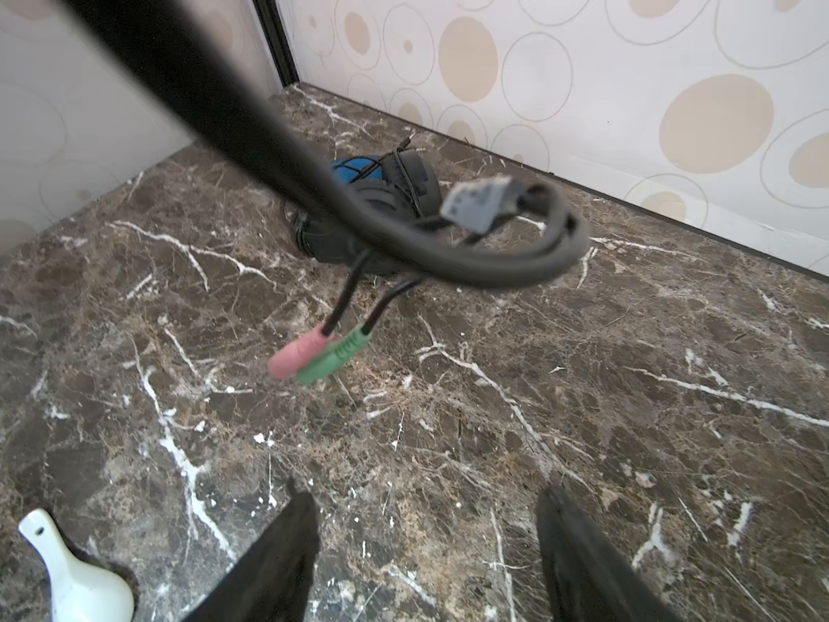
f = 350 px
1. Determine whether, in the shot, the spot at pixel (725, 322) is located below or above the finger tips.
The spot at pixel (725, 322) appears above the finger tips in the shot.
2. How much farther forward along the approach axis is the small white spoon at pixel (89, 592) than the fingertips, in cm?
Something like 8.3 cm.
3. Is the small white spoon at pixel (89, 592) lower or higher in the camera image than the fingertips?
The small white spoon at pixel (89, 592) is lower in the camera image.
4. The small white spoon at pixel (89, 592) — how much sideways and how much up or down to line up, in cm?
25.0 cm left and 20.6 cm down in the gripper frame.
